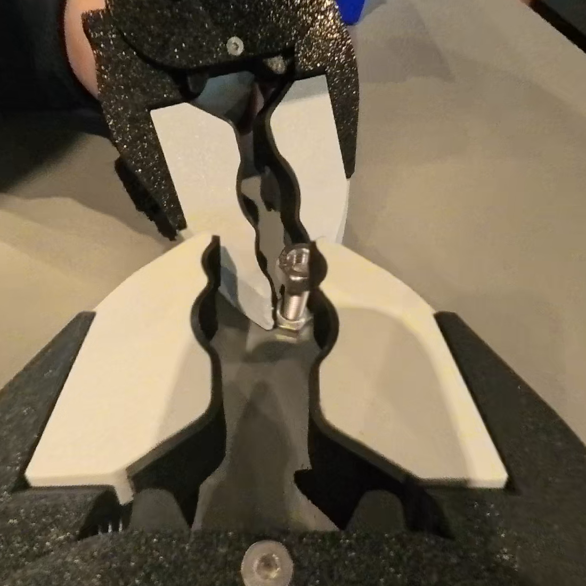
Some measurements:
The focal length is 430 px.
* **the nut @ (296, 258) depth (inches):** 6.0
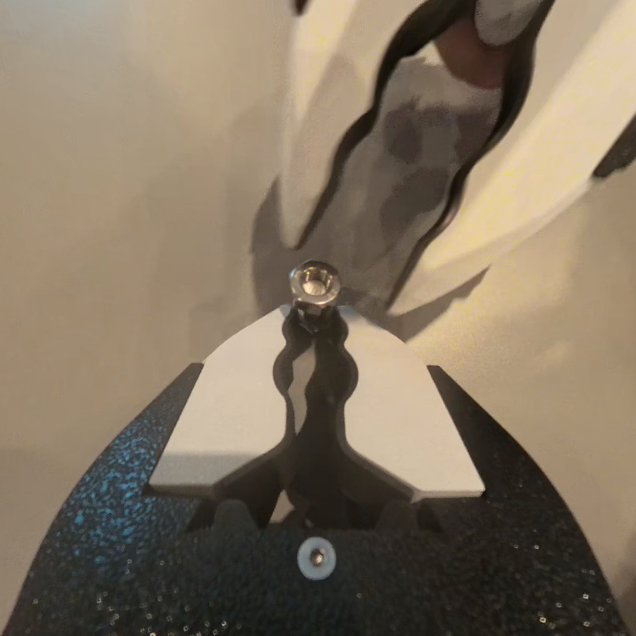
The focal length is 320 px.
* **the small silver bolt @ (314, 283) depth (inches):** 4.4
